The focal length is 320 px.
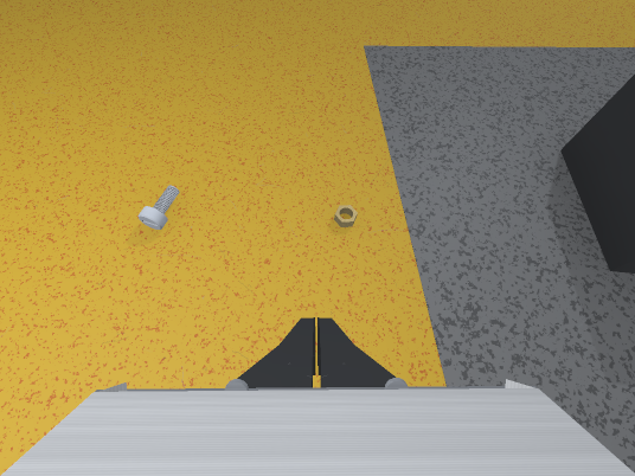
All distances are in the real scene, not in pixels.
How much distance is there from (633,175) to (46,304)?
0.35 metres

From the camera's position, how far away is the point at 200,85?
271 mm

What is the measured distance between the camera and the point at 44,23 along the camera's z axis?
1.005 feet

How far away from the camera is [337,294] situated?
0.604 feet

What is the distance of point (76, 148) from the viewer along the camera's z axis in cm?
23.0

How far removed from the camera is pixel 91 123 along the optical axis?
243 mm

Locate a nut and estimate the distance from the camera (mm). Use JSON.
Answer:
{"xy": [346, 211], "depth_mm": 210}

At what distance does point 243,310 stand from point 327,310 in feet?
0.15

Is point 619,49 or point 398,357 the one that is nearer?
point 398,357

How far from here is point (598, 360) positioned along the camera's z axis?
0.565ft

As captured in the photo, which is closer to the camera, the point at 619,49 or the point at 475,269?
the point at 475,269

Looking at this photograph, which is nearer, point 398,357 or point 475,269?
point 398,357

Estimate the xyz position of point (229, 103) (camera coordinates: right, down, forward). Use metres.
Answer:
(-0.073, -0.111, 0.261)

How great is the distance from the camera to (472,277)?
0.19 metres

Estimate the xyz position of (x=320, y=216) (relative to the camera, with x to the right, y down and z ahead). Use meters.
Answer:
(0.002, -0.014, 0.211)

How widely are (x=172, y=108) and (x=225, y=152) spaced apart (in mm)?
67

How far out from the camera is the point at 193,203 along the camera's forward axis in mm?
211

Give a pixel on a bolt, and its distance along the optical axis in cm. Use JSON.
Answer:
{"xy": [156, 213], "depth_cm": 19.0}

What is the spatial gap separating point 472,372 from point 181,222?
19.0 centimetres
